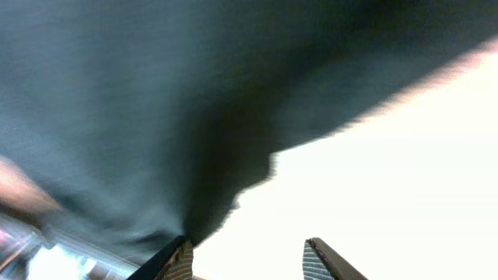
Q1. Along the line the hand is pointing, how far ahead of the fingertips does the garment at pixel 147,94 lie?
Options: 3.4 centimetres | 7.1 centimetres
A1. 7.1 centimetres

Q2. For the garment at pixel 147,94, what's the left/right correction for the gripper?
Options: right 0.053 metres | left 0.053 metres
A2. left 0.053 metres

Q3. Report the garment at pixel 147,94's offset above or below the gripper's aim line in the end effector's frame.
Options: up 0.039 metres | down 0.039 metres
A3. up 0.039 metres

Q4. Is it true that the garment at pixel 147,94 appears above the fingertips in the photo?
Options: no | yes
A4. yes

